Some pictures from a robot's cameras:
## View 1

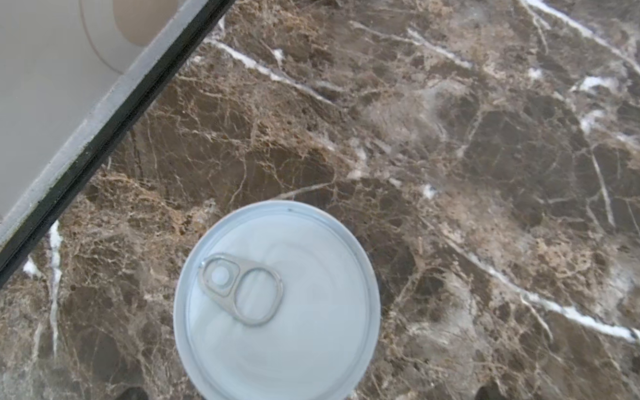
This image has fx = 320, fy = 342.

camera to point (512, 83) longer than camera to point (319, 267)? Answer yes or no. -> Yes.
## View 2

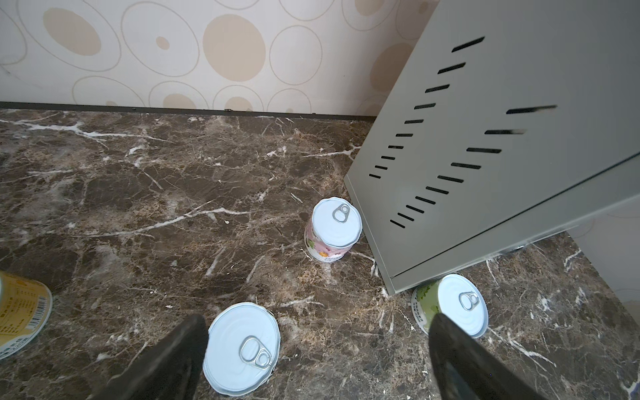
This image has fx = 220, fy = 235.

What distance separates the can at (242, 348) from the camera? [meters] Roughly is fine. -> About 0.22 m.
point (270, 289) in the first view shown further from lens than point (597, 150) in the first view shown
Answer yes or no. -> No.
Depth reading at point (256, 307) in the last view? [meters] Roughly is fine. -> About 0.24 m.
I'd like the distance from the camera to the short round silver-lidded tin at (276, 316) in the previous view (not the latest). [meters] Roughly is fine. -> About 0.12 m.
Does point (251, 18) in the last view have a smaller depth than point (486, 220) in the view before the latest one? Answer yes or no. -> No.
